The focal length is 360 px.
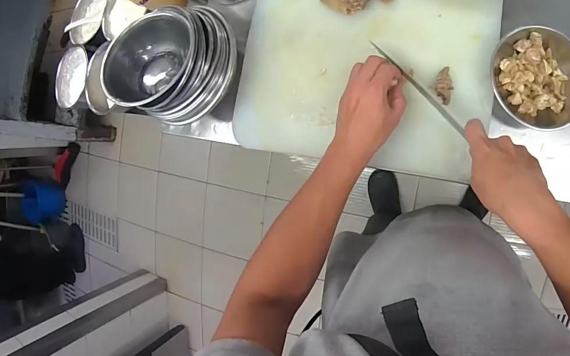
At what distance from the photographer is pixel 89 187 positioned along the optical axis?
78.18 inches

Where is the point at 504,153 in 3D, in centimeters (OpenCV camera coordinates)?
(22.2, -2.7, 31.8)

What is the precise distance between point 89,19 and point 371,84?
0.819 m

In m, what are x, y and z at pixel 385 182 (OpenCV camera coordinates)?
(0.375, 0.015, 1.302)

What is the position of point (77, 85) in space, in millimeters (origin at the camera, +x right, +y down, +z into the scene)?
(-572, -233, 822)

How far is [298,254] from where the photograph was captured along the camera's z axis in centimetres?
39.8

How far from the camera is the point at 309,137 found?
0.537 meters

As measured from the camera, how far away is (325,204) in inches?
16.50

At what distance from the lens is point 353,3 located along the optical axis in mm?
478

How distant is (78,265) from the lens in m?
2.146

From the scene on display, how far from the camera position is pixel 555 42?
1.306 feet

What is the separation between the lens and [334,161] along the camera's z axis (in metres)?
0.427

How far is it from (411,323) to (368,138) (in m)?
0.255

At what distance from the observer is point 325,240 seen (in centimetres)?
42.4
